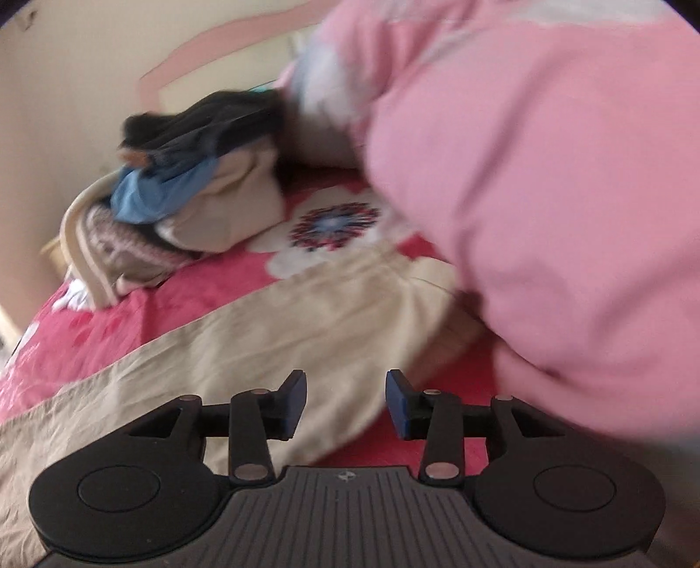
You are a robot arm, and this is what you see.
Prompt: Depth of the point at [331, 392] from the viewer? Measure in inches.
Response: 8.1

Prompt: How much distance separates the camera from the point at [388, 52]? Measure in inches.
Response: 11.2

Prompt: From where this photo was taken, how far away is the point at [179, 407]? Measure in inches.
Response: 3.2

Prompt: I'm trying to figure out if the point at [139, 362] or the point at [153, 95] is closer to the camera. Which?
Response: point at [139, 362]

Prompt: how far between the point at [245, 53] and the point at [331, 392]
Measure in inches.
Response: 52.9

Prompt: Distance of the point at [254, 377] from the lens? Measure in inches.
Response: 9.0

